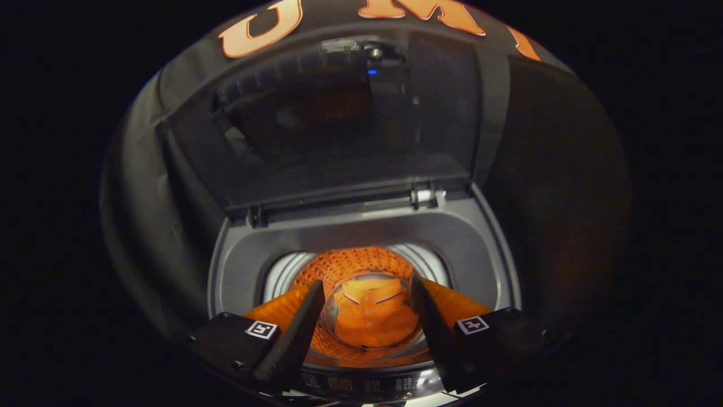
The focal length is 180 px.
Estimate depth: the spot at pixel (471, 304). 84 millimetres
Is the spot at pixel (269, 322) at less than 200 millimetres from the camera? yes
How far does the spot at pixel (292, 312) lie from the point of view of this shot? 88 millimetres
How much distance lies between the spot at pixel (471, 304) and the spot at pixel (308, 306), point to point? 108 millimetres
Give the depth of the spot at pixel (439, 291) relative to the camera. 110 millimetres
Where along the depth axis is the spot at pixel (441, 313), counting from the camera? 82 millimetres
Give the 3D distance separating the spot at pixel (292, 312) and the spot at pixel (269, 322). 20 millimetres
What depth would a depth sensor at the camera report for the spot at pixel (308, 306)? 101 millimetres
